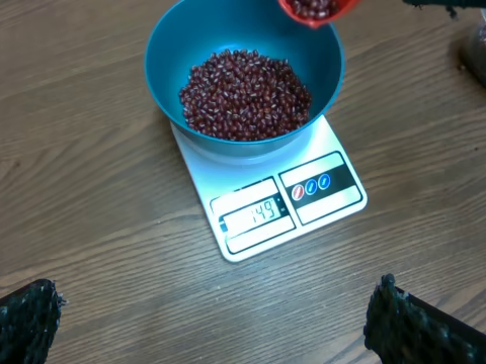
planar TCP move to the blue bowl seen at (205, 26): left by 0.014 meters / up by 0.068 meters
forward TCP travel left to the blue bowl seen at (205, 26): 0.292 meters
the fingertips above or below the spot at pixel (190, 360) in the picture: above
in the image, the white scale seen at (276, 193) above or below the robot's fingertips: above
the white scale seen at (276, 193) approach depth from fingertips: 0.212 meters
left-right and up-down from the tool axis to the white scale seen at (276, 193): right by 0.056 meters / down by 0.078 meters
